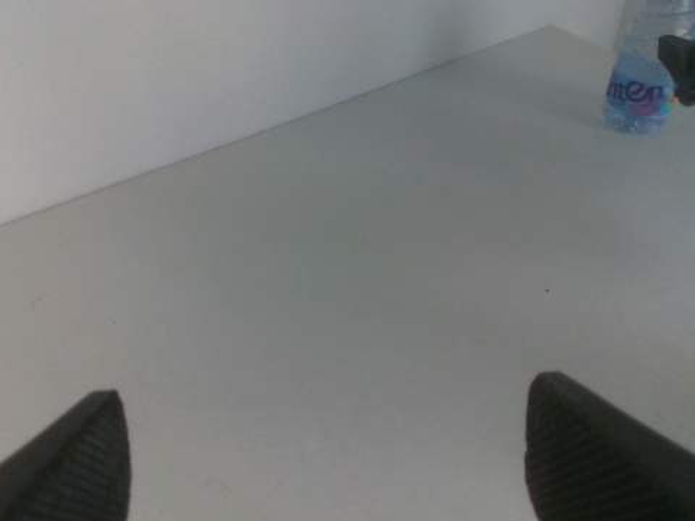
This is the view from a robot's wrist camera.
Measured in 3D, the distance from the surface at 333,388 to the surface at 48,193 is 34.8 centimetres.
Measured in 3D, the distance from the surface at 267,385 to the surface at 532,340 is 19.4 centimetres.
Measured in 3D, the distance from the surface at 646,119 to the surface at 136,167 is 51.0 centimetres.
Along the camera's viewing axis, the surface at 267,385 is 46.0 centimetres out.
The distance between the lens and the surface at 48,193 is 60.9 centimetres.
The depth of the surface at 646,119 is 67.3 centimetres.
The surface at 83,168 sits 61.4 centimetres from the camera.
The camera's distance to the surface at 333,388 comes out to 45.7 centimetres.
